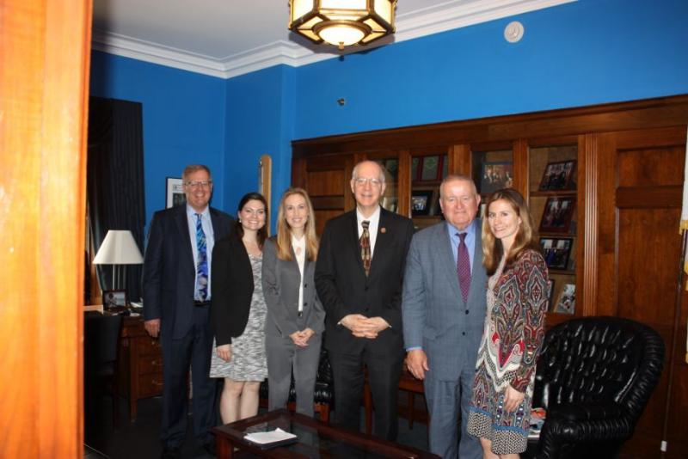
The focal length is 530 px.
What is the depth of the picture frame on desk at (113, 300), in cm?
484.4
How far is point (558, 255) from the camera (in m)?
3.787
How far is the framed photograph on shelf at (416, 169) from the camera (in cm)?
457.4
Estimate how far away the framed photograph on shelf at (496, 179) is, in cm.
412.1
